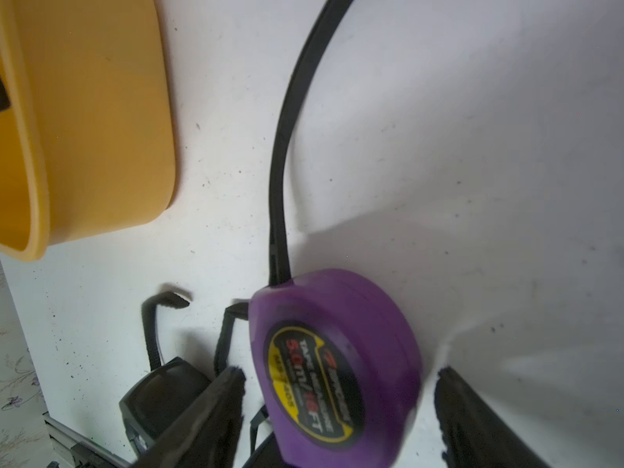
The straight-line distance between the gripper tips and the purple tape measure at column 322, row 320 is 1 inch.
